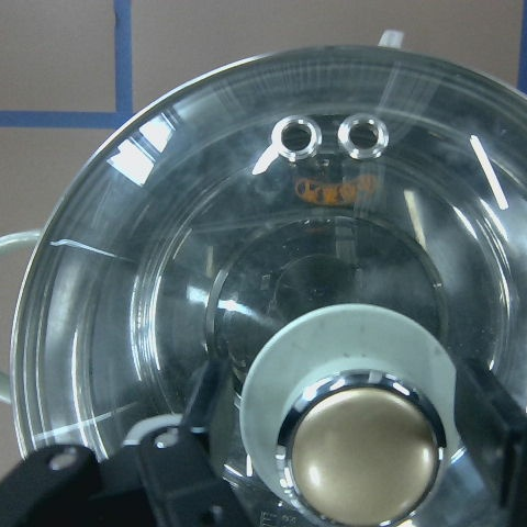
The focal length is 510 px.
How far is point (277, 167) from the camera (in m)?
0.20
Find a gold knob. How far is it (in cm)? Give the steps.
Pixel: (362, 443)
Endpoints: (297, 492), (428, 420)
Span in the image = √((428 - 297)² + (492 - 420)²) = 149 px
Physical span ≈ 3.8 cm
Distance = focal length × physical span / span in the image = 510 × 3.8 / 149 = 13.0 cm
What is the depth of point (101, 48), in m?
0.30
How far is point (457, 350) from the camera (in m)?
0.22
